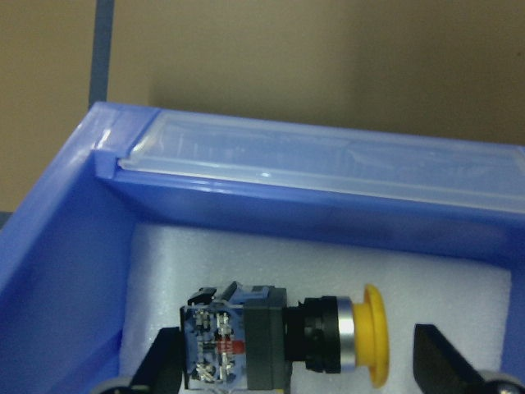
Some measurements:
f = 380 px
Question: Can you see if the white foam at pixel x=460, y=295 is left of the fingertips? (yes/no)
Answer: No

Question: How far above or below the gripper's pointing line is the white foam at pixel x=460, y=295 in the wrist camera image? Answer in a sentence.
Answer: Go 0.012 metres up.

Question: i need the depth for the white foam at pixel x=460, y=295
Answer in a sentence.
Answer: The white foam at pixel x=460, y=295 sits about 0.173 metres away.

